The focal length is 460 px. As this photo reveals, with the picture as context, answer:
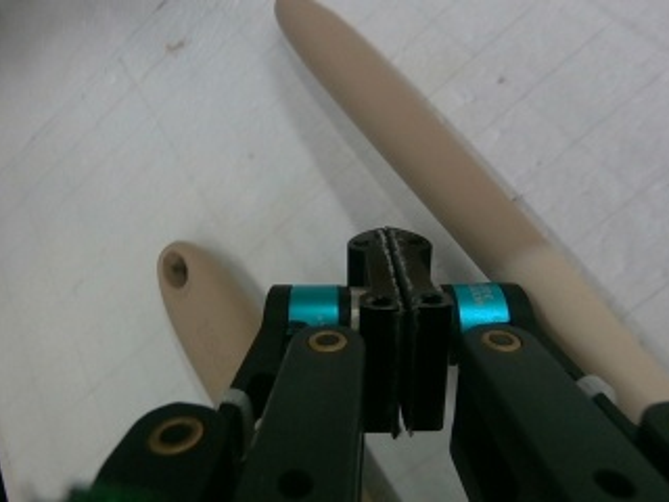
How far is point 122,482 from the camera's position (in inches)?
1.89

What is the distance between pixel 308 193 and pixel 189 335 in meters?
0.055

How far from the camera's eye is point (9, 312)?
0.620 feet

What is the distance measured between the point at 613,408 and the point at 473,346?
1.9 cm

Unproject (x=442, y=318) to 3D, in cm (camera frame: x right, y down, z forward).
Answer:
(1.8, 1.1, 7.4)

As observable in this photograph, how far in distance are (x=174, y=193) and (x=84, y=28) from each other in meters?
0.116

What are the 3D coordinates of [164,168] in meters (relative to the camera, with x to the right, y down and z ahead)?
(-0.064, -0.031, 0.172)

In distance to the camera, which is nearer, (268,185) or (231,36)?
(268,185)

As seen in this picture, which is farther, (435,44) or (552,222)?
(435,44)

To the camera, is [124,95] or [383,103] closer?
[383,103]

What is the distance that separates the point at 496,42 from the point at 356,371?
0.110 metres

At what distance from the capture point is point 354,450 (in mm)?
50

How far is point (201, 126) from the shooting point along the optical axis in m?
0.169

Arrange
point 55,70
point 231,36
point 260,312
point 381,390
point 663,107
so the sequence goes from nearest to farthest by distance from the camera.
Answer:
point 381,390 → point 663,107 → point 260,312 → point 231,36 → point 55,70

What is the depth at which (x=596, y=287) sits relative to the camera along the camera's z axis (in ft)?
0.344

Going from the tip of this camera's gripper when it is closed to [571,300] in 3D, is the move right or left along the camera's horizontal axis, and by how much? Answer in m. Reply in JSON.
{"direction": "right", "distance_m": 0.034}

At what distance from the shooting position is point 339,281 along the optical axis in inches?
5.20

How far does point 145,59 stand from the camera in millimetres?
192

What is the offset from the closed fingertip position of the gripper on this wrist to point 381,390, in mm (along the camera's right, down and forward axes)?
(-2, 18, -34)

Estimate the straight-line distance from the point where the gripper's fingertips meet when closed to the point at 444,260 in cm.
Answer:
2.1

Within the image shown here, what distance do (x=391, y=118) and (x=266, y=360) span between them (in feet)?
0.262

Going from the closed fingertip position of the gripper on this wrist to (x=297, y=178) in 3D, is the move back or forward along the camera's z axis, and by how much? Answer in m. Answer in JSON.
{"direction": "forward", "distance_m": 0.034}

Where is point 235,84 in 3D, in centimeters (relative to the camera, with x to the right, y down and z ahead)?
(-3.7, -6.1, 16.7)

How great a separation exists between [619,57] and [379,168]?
6.8 centimetres

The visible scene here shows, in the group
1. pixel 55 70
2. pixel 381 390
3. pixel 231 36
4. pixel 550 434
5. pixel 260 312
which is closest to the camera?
pixel 550 434

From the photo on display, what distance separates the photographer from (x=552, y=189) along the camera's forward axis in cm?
11.4

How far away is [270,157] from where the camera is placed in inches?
6.00
